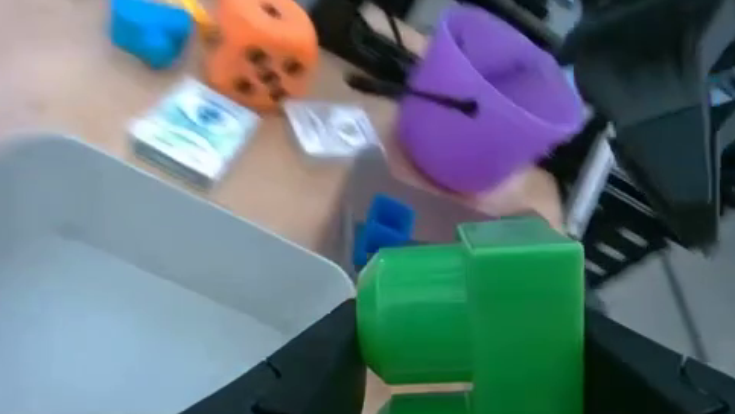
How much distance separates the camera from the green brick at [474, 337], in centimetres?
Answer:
8.0cm
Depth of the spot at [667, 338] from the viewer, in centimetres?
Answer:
206.2cm
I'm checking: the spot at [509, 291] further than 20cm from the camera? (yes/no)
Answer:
no
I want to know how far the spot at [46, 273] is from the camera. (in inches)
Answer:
11.7in
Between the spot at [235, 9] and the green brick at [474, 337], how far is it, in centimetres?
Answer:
40.5cm
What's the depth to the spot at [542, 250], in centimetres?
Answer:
7.8cm
